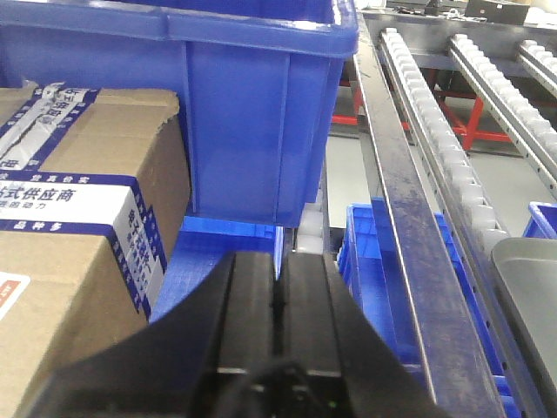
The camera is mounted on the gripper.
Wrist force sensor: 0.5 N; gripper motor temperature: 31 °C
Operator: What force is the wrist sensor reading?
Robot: The wrist force sensor reads 0.5 N.
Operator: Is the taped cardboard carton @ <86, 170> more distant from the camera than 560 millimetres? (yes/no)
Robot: no
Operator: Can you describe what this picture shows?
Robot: A black gripper points toward a metal rack with rows of white rollers, blue plastic bins and a cardboard box sealed with printed tape.
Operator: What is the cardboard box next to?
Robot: A big blue plastic bin
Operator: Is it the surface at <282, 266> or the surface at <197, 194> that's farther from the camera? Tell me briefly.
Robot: the surface at <197, 194>
